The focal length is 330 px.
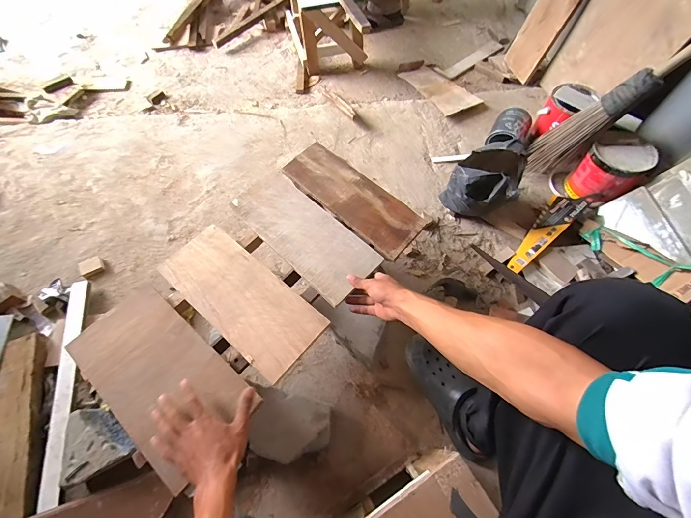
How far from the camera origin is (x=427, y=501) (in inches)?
19.03

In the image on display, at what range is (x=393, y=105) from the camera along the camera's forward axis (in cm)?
119.2

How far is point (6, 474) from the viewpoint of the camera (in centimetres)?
64.3

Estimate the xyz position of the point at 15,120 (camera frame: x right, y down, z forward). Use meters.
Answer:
(-1.173, -0.493, 1.169)

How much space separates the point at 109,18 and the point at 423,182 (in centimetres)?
171.1

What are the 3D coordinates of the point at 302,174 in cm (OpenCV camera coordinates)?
(-10.4, -20.2, 78.3)

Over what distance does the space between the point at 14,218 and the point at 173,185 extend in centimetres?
46.1

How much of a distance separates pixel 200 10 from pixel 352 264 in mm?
1508

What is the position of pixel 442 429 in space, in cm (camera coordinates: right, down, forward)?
(21.1, 37.1, 71.4)

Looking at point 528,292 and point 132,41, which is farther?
point 132,41

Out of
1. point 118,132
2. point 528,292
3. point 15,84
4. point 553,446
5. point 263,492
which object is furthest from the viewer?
point 15,84

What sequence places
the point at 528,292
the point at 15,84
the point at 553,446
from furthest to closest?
the point at 15,84 > the point at 528,292 > the point at 553,446

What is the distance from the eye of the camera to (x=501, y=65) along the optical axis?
1328 mm

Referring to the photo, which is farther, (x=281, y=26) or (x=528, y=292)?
(x=281, y=26)

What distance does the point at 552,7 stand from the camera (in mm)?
1114

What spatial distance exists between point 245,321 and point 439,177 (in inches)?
29.69

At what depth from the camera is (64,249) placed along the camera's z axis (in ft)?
3.06

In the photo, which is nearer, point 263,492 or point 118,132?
point 263,492

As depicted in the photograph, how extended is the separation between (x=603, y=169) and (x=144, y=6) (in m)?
2.08

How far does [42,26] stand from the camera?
151.3 centimetres

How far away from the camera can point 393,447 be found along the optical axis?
70.1cm

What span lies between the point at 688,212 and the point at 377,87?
1029mm

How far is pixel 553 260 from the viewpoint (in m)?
0.90
